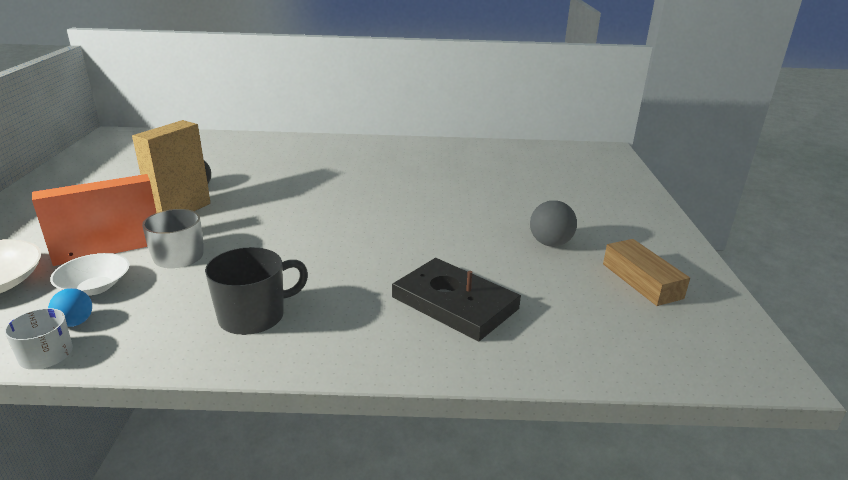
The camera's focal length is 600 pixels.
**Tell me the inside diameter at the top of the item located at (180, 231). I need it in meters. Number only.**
0.065

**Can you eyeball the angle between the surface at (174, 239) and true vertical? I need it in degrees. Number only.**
1

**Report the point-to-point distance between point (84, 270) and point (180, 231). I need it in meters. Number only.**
0.128

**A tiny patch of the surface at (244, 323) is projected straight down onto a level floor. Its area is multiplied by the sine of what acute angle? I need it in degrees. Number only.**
4

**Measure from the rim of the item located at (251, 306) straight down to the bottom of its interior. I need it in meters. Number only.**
0.065

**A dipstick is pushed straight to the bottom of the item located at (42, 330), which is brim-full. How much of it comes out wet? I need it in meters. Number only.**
0.031

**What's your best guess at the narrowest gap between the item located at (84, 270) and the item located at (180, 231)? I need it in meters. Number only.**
0.031

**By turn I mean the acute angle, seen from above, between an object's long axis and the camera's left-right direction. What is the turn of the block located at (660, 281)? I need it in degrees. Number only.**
67

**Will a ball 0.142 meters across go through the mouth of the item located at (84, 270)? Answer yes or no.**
No.

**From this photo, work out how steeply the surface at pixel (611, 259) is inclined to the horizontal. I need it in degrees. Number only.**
90

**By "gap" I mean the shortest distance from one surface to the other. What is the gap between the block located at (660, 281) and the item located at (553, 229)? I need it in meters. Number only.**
0.050

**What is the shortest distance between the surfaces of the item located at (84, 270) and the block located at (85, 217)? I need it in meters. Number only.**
0.035

